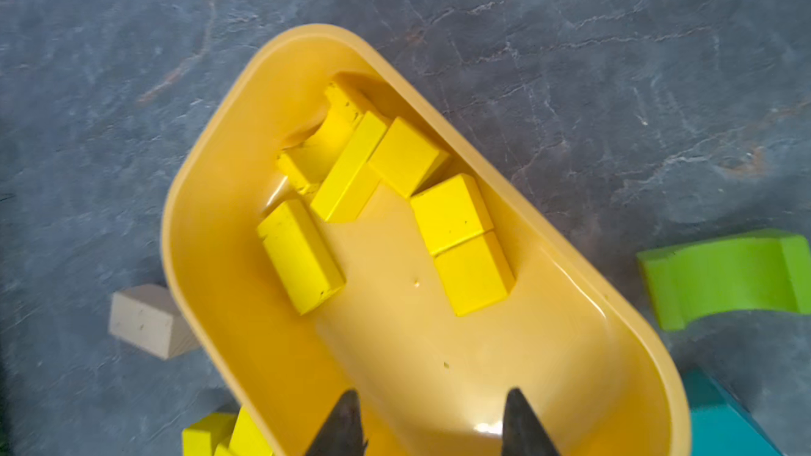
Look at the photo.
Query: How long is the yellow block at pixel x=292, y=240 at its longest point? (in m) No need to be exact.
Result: 0.06 metres
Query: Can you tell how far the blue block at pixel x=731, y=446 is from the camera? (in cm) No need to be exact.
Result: 16 centimetres
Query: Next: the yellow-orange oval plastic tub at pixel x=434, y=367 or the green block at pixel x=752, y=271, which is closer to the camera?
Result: the green block
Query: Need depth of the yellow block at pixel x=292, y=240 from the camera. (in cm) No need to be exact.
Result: 25 centimetres
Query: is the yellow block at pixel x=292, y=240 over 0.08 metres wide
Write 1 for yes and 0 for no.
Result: 0
